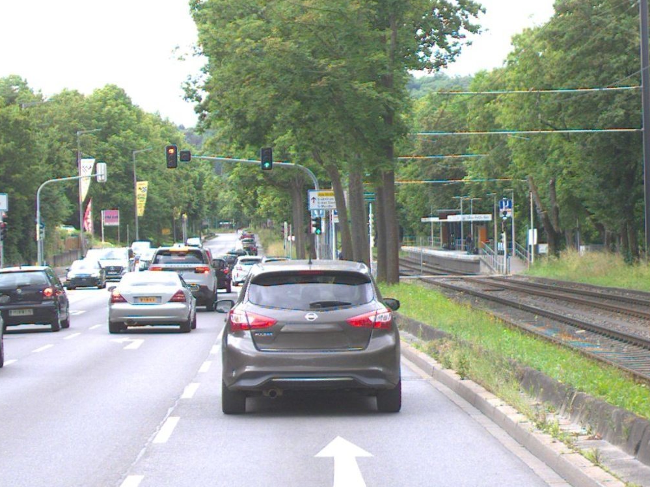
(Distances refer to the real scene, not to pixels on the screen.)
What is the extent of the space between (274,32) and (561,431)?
47.6 meters

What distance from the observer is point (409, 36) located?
68.6m

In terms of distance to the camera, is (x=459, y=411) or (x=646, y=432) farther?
(x=459, y=411)

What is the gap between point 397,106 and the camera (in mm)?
63775

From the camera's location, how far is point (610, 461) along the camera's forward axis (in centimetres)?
1507

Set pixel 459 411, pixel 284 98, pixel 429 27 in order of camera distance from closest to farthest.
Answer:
1. pixel 459 411
2. pixel 284 98
3. pixel 429 27

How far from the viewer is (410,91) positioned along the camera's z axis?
64.5m

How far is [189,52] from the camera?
64362mm

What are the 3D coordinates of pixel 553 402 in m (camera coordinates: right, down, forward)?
(2.16, 1.49, 20.99)

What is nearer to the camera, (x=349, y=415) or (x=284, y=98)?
(x=349, y=415)

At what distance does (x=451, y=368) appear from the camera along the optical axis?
2929cm

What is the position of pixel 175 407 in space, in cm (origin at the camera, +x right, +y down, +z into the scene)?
(-157, 171, 2338)

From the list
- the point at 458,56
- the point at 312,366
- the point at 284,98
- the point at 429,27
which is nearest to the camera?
the point at 312,366

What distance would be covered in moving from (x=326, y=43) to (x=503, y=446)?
157 ft

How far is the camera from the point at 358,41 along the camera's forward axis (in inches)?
2832

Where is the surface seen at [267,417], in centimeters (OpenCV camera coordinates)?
(-55, 165, 2133)

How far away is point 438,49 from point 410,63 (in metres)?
1.02

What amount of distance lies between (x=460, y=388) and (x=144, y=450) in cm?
870

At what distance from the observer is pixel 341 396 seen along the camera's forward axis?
70.8 ft

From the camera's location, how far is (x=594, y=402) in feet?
61.7

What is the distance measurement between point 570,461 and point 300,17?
48.2 metres

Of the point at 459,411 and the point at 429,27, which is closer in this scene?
the point at 459,411

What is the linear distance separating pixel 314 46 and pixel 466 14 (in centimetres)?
892
